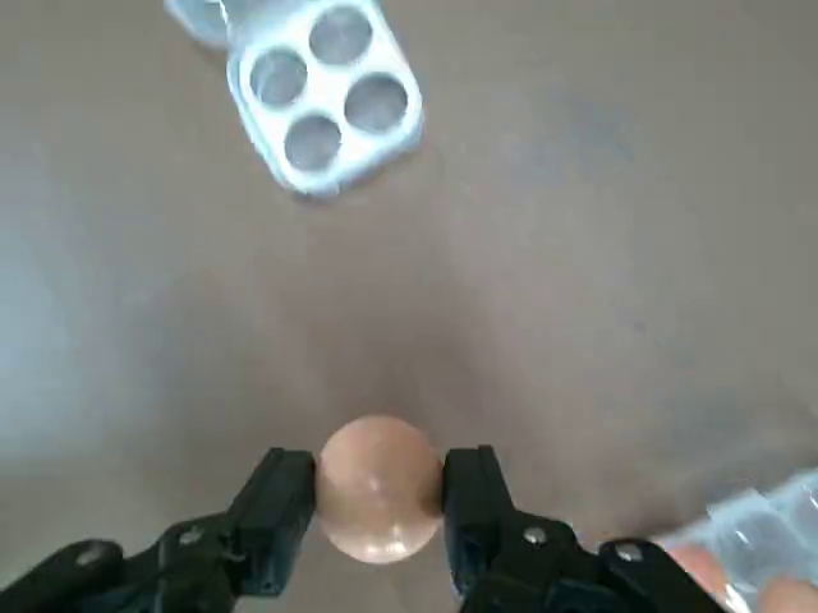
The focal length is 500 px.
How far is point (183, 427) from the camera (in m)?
0.373
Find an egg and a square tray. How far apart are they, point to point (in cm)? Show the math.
Egg: at (377, 488), depth: about 12.5 cm
Square tray: at (322, 100), depth: about 30.3 cm
Difference in the image plane: about 18.1 cm
Depth difference = 30.3 - 12.5 = 17.8 cm
Straight-line distance = sqrt(difference in the image plane^2 + depth difference^2) = sqrt(18.1^2 + 17.8^2) = 25.4 cm
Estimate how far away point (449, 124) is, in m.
0.322
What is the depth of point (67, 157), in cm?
36.2
